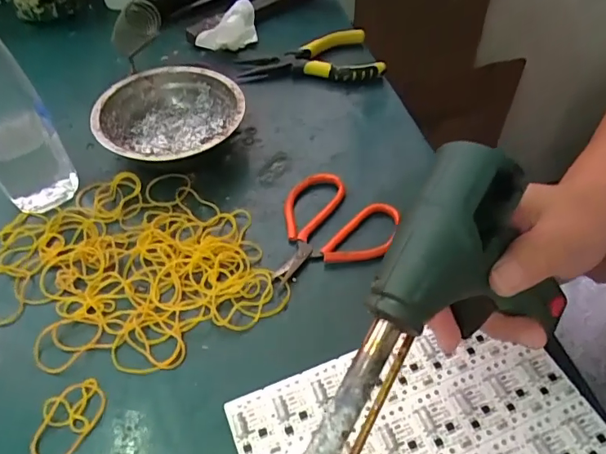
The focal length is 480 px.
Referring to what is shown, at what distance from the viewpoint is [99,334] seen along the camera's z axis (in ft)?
1.05

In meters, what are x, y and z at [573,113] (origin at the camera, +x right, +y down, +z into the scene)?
(0.579, -0.243, 1.024)

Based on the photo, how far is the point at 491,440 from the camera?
0.907 feet

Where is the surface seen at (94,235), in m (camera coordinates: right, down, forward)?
(-0.163, 0.007, 0.373)

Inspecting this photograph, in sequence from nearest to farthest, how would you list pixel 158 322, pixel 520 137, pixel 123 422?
pixel 123 422 < pixel 158 322 < pixel 520 137

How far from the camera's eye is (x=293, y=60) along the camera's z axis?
0.48m

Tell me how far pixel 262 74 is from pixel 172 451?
35.5cm

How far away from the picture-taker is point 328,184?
406mm

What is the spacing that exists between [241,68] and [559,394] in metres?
0.40

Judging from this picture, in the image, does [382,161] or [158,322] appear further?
[382,161]

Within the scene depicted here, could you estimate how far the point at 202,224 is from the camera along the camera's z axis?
1.232 feet

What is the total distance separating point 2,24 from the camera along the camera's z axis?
56.8 cm

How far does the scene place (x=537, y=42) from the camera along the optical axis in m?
0.82

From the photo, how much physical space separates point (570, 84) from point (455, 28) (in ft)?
0.95

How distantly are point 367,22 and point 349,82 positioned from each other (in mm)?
285

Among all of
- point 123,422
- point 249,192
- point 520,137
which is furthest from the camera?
point 520,137

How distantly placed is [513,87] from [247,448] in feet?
2.67

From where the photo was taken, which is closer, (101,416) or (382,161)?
(101,416)

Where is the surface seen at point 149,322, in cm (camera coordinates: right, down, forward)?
(-10.5, 6.5, 32.6)

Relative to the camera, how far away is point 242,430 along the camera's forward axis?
0.911 feet

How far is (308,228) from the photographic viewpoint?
1.215 feet

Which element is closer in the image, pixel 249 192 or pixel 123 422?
pixel 123 422

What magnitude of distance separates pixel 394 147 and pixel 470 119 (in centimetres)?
46.0
